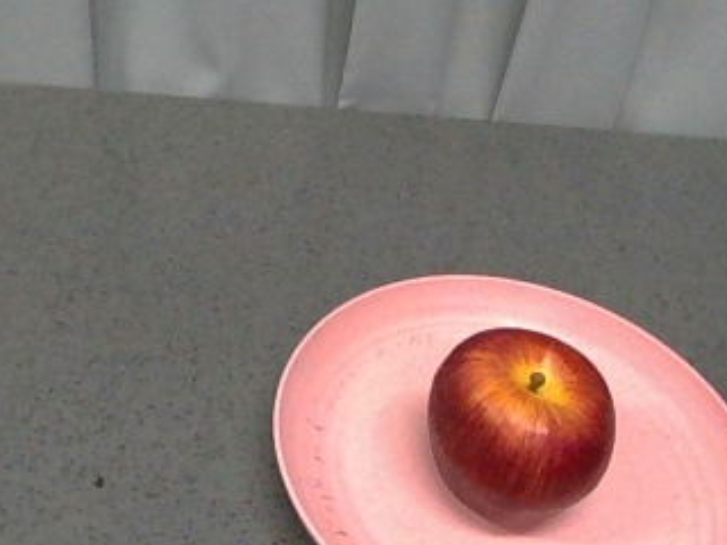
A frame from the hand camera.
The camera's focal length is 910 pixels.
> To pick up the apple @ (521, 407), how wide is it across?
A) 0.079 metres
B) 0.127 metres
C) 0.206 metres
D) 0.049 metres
A
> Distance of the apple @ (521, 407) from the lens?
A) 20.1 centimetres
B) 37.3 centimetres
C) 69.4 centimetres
B
